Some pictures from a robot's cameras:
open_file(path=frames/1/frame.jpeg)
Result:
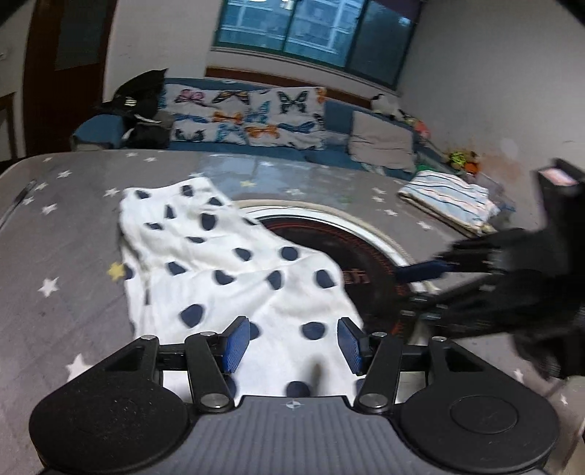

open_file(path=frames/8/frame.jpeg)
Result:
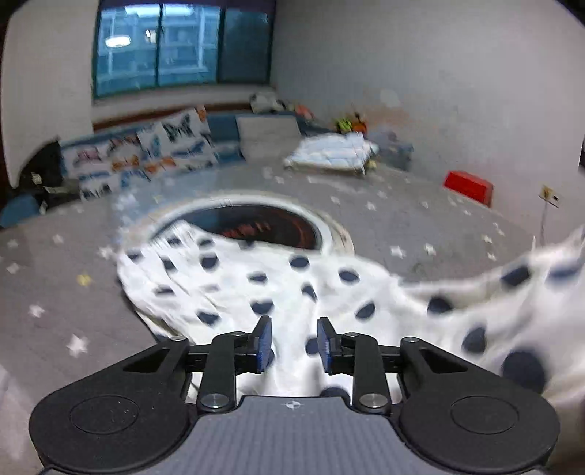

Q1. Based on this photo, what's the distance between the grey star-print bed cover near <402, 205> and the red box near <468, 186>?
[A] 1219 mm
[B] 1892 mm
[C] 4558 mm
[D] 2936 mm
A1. [A] 1219 mm

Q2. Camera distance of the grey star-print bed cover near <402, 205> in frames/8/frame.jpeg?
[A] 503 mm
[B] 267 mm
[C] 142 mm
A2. [A] 503 mm

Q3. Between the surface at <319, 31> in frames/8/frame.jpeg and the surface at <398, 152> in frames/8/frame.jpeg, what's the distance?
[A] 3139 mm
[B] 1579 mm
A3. [B] 1579 mm

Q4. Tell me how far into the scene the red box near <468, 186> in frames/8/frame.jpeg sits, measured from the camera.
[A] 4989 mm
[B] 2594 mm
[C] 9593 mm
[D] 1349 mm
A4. [D] 1349 mm

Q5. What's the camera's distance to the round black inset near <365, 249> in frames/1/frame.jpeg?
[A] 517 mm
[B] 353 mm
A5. [B] 353 mm

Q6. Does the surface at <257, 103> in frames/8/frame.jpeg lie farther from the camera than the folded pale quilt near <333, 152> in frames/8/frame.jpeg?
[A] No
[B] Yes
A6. [B] Yes

